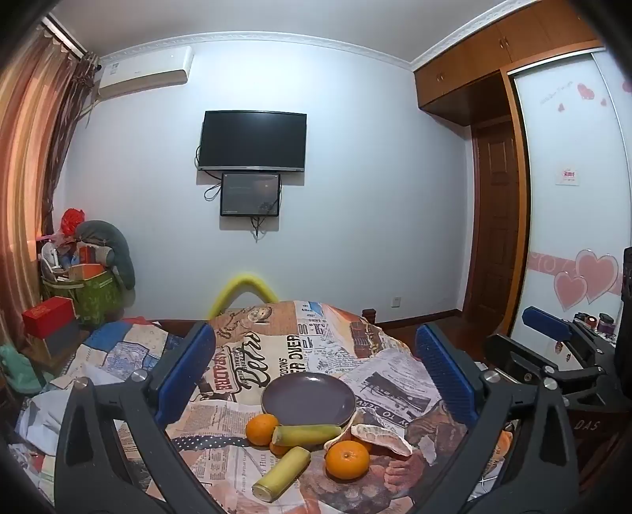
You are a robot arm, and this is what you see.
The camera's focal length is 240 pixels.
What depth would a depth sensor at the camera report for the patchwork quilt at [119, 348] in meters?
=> 0.70 m.
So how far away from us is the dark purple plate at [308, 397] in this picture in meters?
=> 0.46 m.
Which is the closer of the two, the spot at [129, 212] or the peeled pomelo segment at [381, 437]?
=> The peeled pomelo segment at [381, 437].
